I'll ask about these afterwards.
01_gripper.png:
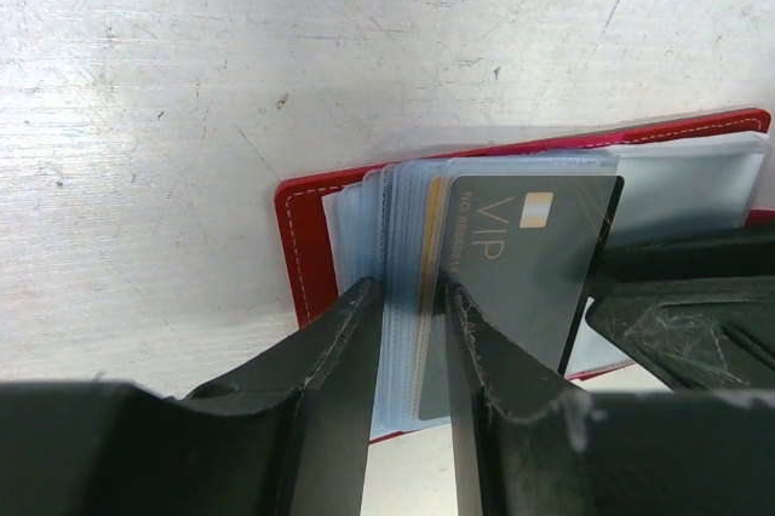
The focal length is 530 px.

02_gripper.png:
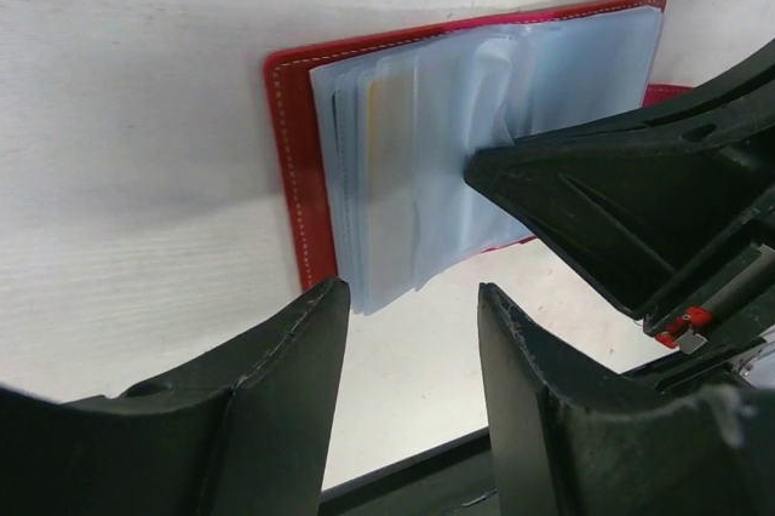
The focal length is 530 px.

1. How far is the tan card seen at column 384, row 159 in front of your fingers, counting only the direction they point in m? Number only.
0.050
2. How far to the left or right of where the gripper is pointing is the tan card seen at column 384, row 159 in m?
0.010 to the left
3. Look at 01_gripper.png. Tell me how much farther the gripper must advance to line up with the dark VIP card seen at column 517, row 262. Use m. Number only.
0.013
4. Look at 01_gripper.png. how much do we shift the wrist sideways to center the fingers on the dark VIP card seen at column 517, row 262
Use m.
0.032 to the right
